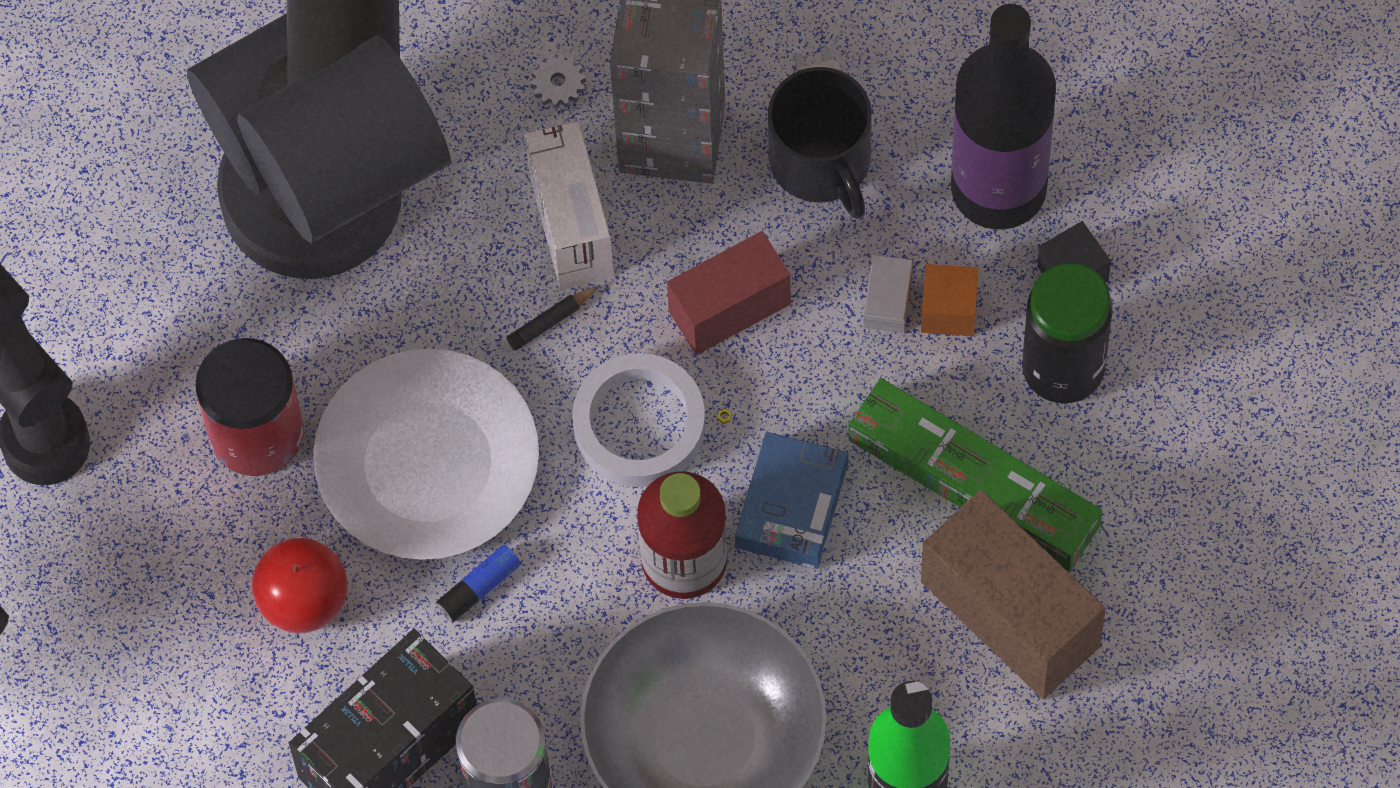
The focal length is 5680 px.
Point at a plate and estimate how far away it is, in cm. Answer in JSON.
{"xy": [426, 454], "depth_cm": 440.2}
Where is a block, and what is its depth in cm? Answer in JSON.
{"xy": [949, 300], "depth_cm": 440.1}
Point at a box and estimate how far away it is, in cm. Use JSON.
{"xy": [972, 470], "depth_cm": 435.2}
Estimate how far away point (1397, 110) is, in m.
4.497
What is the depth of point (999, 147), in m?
4.320
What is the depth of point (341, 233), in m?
4.438
